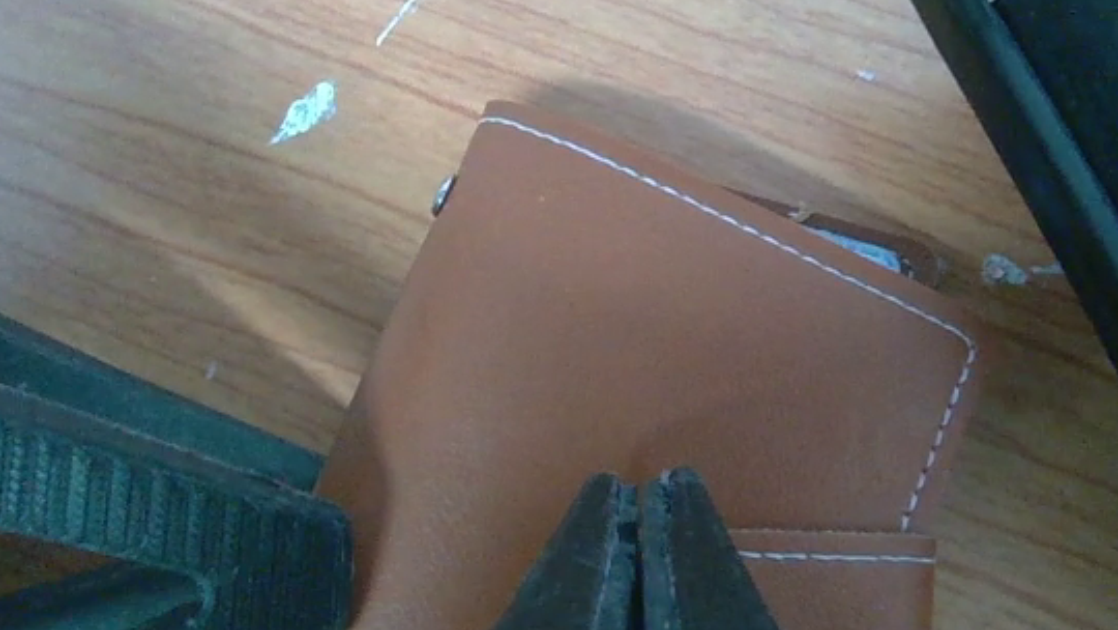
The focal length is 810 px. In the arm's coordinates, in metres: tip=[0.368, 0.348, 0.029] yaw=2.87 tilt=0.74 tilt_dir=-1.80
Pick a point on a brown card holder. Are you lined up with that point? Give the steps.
Brown card holder: pixel (605, 313)
Going straight down, the gripper lands at: (655, 497)
Error right in the picture ≈ -0.006 m
Error up in the picture ≈ 0.024 m
Picture right, in the arm's axes = (cos(yaw), sin(yaw)) = (cos(2.87), sin(2.87)) = (-0.963, 0.268)
Picture up, in the arm's axes = (-sin(yaw), cos(yaw)) = (-0.268, -0.963)
Move = error right × picture right + error up × picture up = -0.006 × (-0.963, 0.268) + 0.024 × (-0.268, -0.963) = (-0.001, -0.025) m
New position = tip + move = (0.368, 0.348) + (-0.001, -0.025) = (0.367, 0.323) m
Length of the move = √((-0.001)² + (-0.025)²) = 0.025 m
Lined up (within 0.02 m)? 0.025 ≥ 0.02, so no
